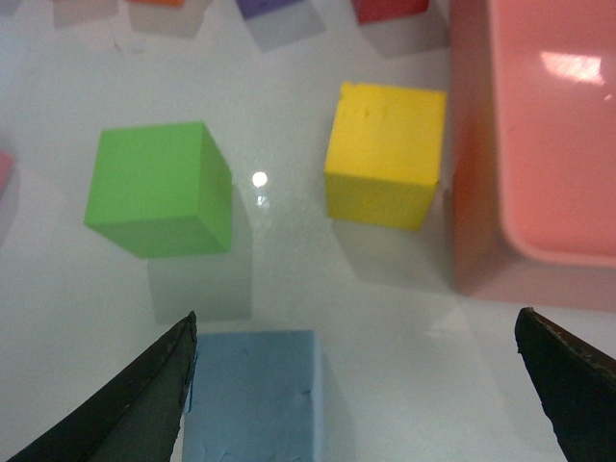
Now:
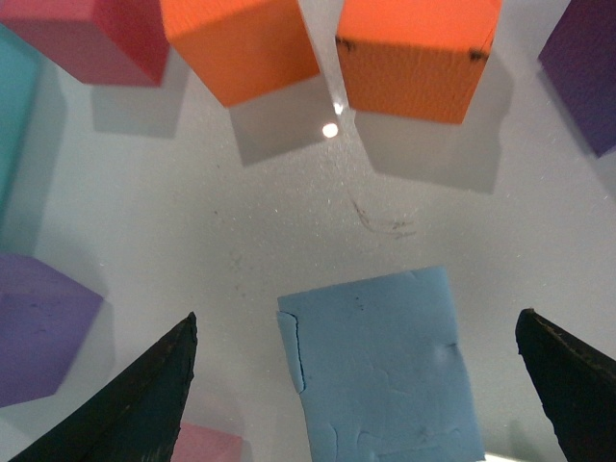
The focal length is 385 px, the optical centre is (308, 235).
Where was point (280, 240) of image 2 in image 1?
[70, 62]
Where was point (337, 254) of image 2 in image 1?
[101, 68]
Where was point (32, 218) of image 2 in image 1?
out of view
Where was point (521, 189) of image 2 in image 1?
[207, 36]
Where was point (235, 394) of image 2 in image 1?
[20, 138]
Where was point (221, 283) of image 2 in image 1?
[28, 84]
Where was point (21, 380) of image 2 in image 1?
out of view
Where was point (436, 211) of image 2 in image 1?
[161, 47]
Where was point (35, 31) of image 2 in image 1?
out of view
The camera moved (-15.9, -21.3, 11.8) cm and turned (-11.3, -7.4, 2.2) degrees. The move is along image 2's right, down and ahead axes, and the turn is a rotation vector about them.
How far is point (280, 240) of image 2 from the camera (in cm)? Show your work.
In image 1: (70, 62)
Lens distortion: small
Corrected for the turn = (70, 62) rotated by (11.3, 7.4, -2.2) degrees = (104, -13)
Shift in y = -13 − 240 = -253 px
Pixels from centre = -13 − 235 = -248 px
Depth = (focal length × move down − pixels from centre × move ahead) ÷ shift = (385 × (-21.3) − (-248) × 11.8) ÷ (-253) = (-8200.5 − (-2926.4)) ÷ (-253) = -5274.1 ÷ (-253) = 20.8 cm
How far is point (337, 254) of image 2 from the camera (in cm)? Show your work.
In image 1: (101, 68)
Lens distortion: small
Corrected for the turn = (101, 68) rotated by (11.3, 7.4, -2.2) degrees = (135, -9)
Shift in y = -9 − 254 = -263 px
Pixels from centre = -9 − 235 = -244 px
Depth = (focal length × move down − pixels from centre × move ahead) ÷ shift = (385 × (-21.3) − (-244) × 11.8) ÷ (-263) = (-8200.5 − (-2879.2)) ÷ (-263) = -5321.3 ÷ (-263) = 20.2 cm
